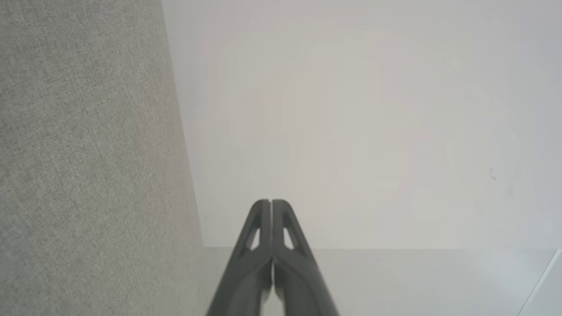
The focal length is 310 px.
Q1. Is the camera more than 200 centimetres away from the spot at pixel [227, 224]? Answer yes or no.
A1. no

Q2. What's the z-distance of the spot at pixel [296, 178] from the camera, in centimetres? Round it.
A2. 69 centimetres

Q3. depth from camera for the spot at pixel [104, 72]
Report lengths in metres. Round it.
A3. 0.23 metres

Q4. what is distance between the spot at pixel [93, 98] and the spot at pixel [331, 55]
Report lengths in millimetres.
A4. 435 millimetres

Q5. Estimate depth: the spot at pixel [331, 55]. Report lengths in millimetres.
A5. 562 millimetres

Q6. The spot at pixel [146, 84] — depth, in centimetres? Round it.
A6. 31 centimetres

